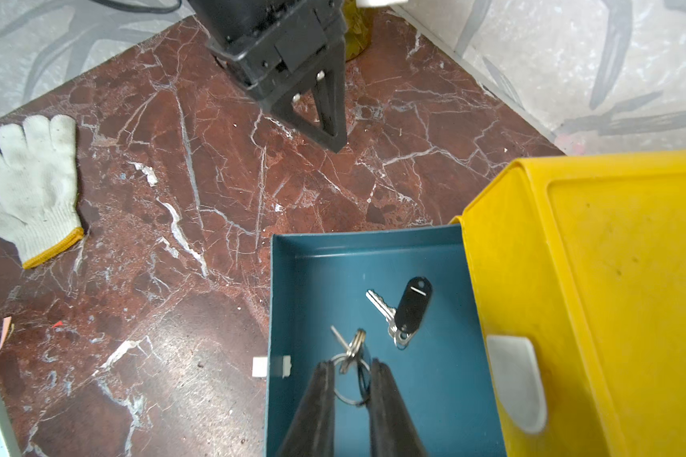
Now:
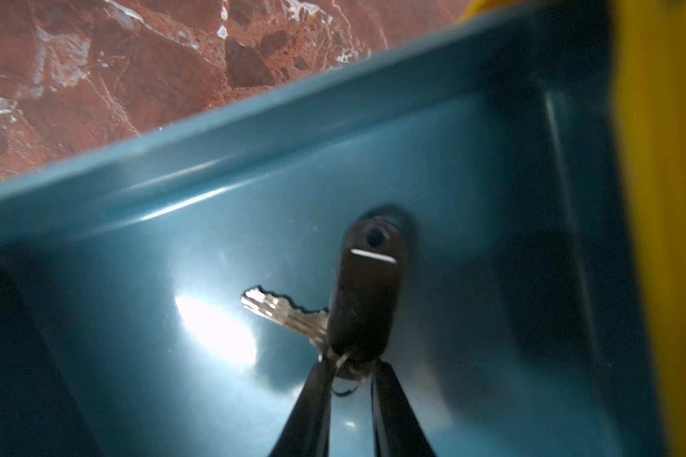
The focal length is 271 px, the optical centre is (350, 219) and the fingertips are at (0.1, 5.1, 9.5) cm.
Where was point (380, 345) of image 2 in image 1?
[416, 327]
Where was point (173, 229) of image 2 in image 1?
[346, 261]
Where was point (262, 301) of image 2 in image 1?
[373, 296]
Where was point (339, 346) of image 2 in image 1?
[399, 324]
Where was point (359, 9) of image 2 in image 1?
[429, 203]
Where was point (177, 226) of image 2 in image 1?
[347, 261]
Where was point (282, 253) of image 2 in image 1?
[382, 280]
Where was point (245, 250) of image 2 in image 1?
[370, 276]
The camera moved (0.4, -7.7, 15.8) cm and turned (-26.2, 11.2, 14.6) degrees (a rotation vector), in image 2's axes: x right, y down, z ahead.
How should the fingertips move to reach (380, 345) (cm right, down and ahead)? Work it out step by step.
Match in image 1: (416, 327)
Lens distortion: small
Without the rotation = (416, 327) rotated by (26.2, -11.2, -14.6) degrees = (367, 186)
Disparity in y = 186 - 345 = -159 px
Pixels from centre = 186 - 219 = -33 px
Depth = (focal length * move down - pixels from centre * move ahead) / disparity = (271 * (-7.7) - (-33) * 15.8) / (-159) = (-2086.7 - (-521.4)) / (-159) = -1565.3 / (-159) = 9.8 cm
Right of the camera ~ 1.1 cm
Down from the camera ~ 4.3 cm
From the fingertips = (right, down, depth) - fingertips = (1.1, 4.3, 9.8) - (0.1, 5.1, 9.5) = (1.0, -0.8, 0.3) cm
Between the fingers? maybe
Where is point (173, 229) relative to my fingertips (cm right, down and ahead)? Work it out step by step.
Match in image 1: (346, 261)
Lens distortion: small
Without the rotation = (346, 261) rotated by (26.2, -11.2, -14.6) degrees = (286, 142)
Disparity in x = 286 - 173 = 113 px
Pixels from centre = 286 - 350 = -64 px
Depth = (focal length * move right - pixels from centre * move ahead) / disparity = (271 * 0.4 - (-64) * 15.8) / 113 = (108.4 - (-1011.2)) / 113 = 1119.6 / 113 = 9.9 cm
Right of the camera = (x - centre x) * depth / focal length = (173 - 350) * 9.9 / 271 = -6.5 cm
Down from the camera = (y - centre y) * depth / focal length = (229 - 219) * 9.9 / 271 = 0.4 cm
From the fingertips = (right, down, depth) - fingertips = (-6.5, 0.4, 9.9) - (0.1, 5.1, 9.5) = (-6.6, -4.7, 0.4) cm
Between the fingers? no
